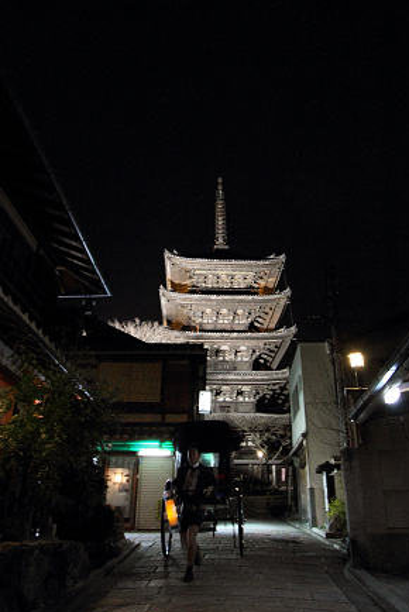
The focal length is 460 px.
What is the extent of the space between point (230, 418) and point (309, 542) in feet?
88.4

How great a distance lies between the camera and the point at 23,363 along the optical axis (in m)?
10.4

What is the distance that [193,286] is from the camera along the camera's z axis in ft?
150

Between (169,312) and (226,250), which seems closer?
(169,312)

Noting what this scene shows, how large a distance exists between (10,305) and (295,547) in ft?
34.2

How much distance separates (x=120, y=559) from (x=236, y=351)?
33785 mm

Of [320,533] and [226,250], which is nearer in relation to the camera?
[320,533]

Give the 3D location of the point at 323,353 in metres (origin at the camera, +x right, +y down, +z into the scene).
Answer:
(6.84, 2.70, 26.35)

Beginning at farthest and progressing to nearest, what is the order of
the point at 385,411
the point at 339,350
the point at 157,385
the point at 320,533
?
the point at 157,385 > the point at 320,533 > the point at 339,350 > the point at 385,411

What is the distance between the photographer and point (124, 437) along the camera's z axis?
21.8m

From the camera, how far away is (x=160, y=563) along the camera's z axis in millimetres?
10181

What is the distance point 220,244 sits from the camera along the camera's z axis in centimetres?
6257

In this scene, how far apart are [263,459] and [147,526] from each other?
73.9ft

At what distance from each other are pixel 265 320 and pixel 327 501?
25.3 m

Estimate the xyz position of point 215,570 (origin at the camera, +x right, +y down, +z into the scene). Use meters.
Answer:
(0.21, 5.18, 9.28)

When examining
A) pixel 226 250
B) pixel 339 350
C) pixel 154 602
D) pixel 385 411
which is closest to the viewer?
pixel 154 602

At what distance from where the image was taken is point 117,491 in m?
21.1

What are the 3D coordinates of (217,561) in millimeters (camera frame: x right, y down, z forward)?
(297, 5559, 10291)

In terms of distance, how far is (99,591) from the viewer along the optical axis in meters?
7.80

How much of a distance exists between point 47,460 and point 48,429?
52 cm

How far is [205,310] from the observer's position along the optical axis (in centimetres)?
4375

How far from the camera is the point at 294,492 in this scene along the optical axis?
32.7 metres

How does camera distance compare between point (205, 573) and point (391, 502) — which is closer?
point (205, 573)
